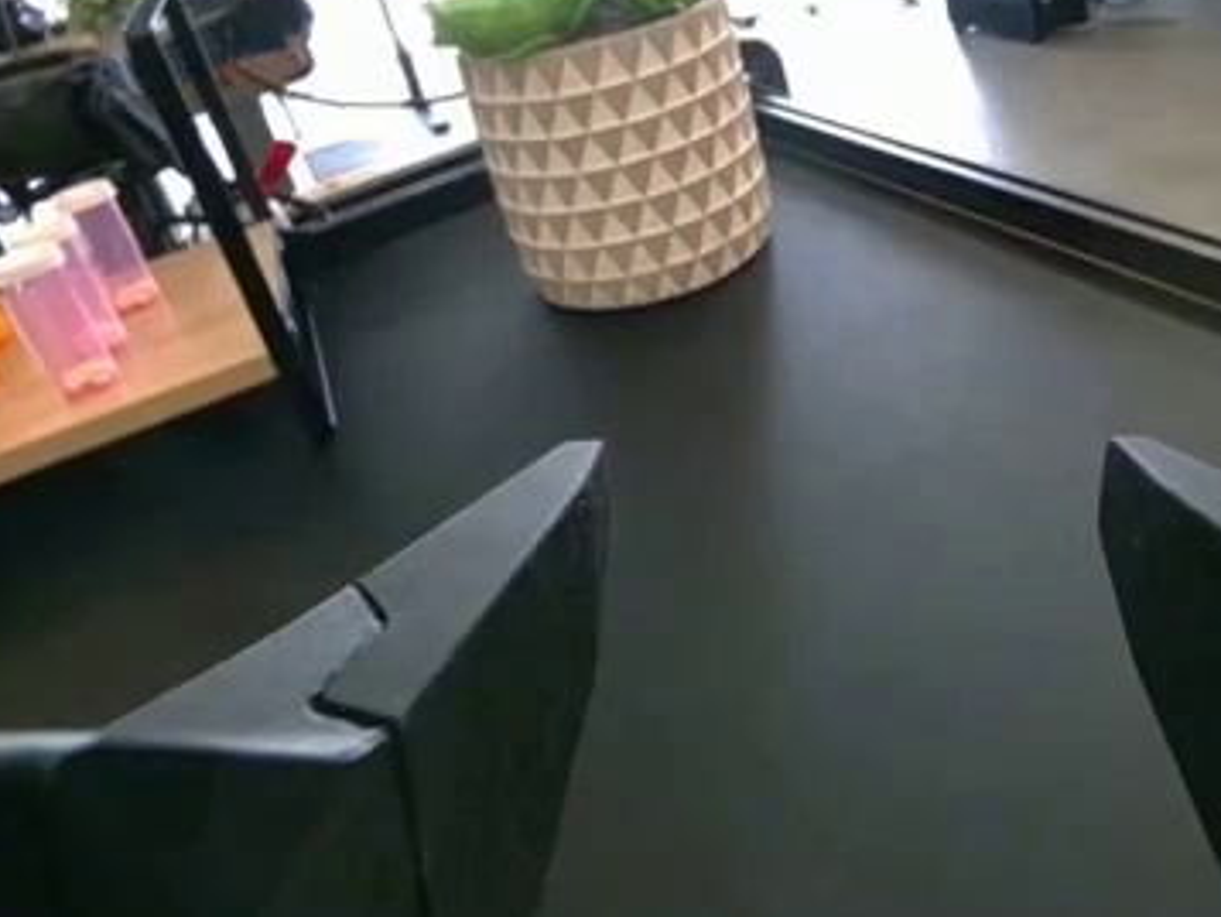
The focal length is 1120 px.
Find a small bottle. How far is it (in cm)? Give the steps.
Position in the image: (25, 272)
Endpoints: (18, 248), (90, 392)
Size in the image = √((90 - 18)² + (392 - 248)²) = 161 px
Physical size ≈ 6.4 cm
Depth = focal length · physical size / size in the image = 1120 · 6.4 / 161 = 44.5 cm
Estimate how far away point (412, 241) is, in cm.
69.4
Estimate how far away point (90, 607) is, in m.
0.401
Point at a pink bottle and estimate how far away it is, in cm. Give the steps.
Position in the image: (87, 203)
Endpoints: (77, 186), (149, 302)
Size in the image = √((149 - 77)² + (302 - 186)²) = 137 px
Physical size ≈ 6.3 cm
Depth = focal length · physical size / size in the image = 1120 · 6.3 / 137 = 51.5 cm
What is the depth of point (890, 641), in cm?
30.2
